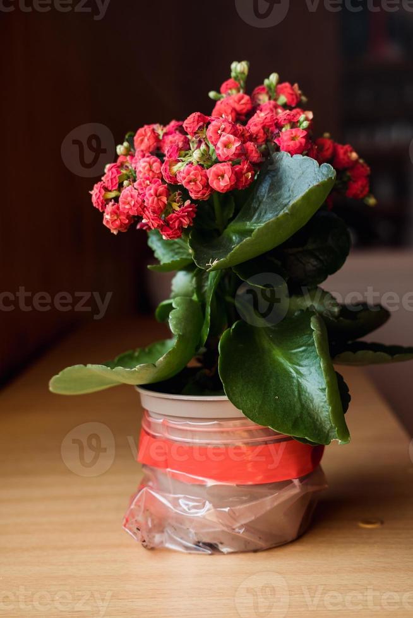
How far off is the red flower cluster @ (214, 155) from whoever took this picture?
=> The camera is 60.7 cm from the red flower cluster @ (214, 155).
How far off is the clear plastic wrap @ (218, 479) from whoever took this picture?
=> The camera is 62.4 cm from the clear plastic wrap @ (218, 479).
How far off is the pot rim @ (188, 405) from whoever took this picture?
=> The camera is 62.0 cm from the pot rim @ (188, 405).
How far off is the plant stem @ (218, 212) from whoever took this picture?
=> The camera is 62.6 cm from the plant stem @ (218, 212).
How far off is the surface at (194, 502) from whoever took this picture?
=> The camera is 63.4 cm from the surface at (194, 502).
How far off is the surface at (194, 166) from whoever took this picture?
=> The camera is 58.8 cm from the surface at (194, 166).
